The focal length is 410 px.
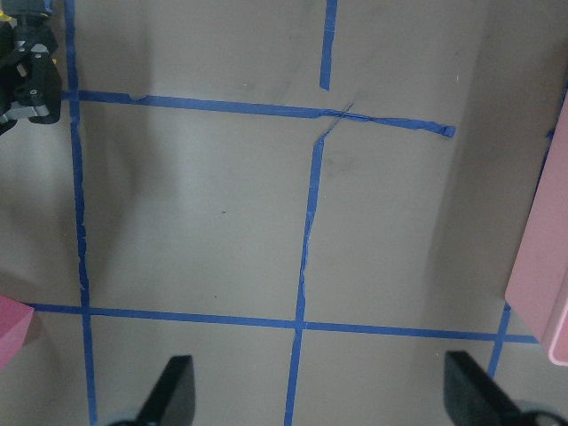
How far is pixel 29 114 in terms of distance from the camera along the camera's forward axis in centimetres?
31.5

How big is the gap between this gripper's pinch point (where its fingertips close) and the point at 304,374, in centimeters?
35.6

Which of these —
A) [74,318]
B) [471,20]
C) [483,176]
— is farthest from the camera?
[74,318]

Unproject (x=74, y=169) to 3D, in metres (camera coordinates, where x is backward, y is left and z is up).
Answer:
(-0.418, 0.213, 0.046)

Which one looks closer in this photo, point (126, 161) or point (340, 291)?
point (126, 161)

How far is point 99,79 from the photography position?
0.394 meters

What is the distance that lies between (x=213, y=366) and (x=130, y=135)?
27.9 cm

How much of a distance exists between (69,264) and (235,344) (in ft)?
0.669

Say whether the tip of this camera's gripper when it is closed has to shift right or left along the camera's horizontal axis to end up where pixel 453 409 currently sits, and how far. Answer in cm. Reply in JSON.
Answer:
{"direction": "right", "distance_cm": 4.4}

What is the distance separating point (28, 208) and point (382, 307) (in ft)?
1.299

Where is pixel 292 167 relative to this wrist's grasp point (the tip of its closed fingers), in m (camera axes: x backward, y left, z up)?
(-0.259, 0.005, 0.106)

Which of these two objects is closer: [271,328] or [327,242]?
[327,242]

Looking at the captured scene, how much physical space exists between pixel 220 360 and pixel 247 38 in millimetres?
353

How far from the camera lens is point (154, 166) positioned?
0.418 metres

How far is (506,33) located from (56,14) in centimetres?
41.9

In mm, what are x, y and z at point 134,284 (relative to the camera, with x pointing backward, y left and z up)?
(-455, 166, -77)

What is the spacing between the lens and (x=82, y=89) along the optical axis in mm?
396

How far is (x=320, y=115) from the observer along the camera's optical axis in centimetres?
40.6

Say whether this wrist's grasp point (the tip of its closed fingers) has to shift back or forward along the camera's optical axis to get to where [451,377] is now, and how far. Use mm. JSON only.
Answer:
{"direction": "back", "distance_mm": 22}

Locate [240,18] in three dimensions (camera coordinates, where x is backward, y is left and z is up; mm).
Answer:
(-380, 41, 181)

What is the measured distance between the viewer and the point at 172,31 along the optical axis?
15.05 inches

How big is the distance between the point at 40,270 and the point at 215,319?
198 mm

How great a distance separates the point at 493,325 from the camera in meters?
0.475

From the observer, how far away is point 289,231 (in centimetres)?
43.9

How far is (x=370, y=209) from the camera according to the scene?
1.422ft

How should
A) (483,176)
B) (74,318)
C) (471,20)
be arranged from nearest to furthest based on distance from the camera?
(471,20), (483,176), (74,318)
